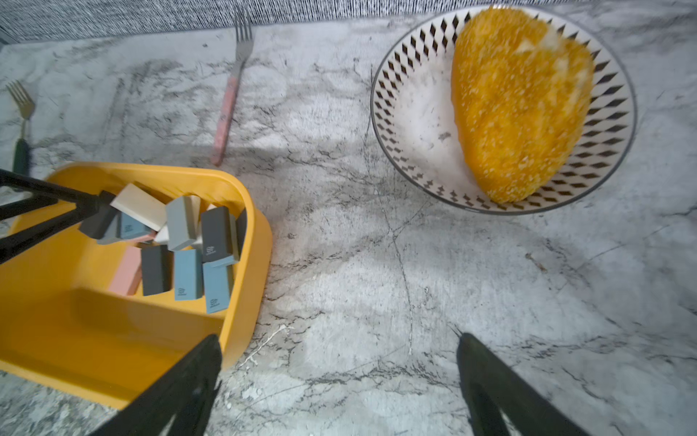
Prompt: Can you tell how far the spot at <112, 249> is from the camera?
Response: about 271 millimeters

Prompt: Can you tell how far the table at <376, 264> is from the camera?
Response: about 223 millimeters

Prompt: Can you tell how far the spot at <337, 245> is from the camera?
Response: about 235 millimeters

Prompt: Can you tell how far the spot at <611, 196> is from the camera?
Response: about 206 millimeters

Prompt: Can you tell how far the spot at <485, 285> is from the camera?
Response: about 203 millimeters

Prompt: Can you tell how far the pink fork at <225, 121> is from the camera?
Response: about 301 millimeters

